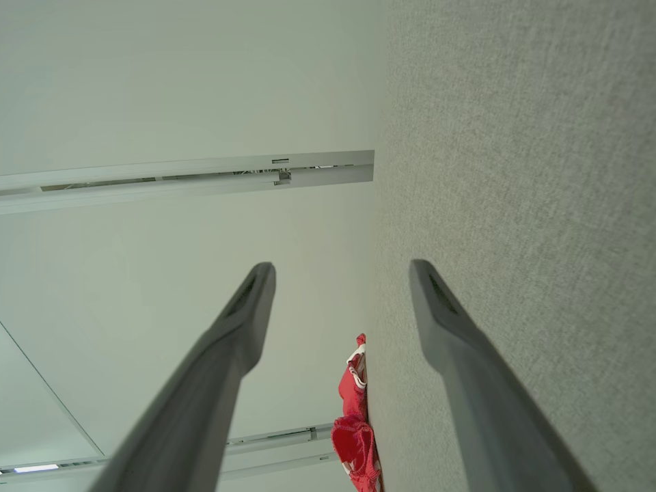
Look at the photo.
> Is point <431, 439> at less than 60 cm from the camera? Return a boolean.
True
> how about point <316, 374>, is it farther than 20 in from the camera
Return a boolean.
True
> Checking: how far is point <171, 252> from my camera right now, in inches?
Looks like 32.3 in.
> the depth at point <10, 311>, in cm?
Somewhere near 85.3 cm.
